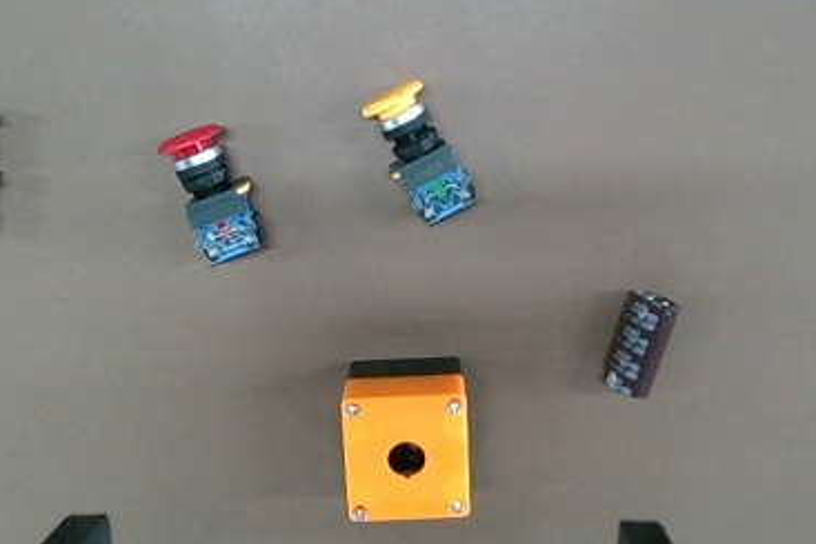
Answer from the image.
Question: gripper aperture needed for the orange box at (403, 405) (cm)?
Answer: Maybe 7.2cm.

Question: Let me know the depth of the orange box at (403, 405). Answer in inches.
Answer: Its depth is about 19.3in.

